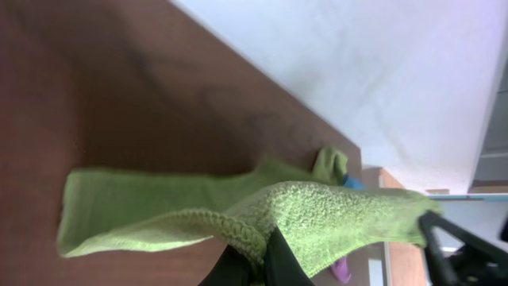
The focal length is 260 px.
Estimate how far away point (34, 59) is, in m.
0.203
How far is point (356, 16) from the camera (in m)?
0.372
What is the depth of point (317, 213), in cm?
13.1
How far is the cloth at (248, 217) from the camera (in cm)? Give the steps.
True size: about 33.4 cm
Edges: (58, 234), (434, 202)
Size in the image = sqrt((434 - 58)^2 + (234 - 202)^2) = 377 px
Distance from the camera = focal length * true size / size in the image = 260 * 33.4 / 377 = 23.0 cm
